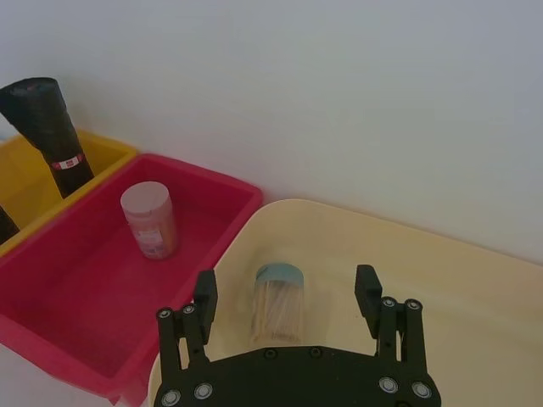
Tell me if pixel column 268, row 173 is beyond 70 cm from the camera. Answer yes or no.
no
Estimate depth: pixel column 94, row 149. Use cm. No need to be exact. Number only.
45
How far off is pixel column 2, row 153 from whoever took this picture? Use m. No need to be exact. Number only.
0.43
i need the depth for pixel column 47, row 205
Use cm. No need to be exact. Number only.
45
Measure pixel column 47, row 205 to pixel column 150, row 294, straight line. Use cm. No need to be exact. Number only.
22
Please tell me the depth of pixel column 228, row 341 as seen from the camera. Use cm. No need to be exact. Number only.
32
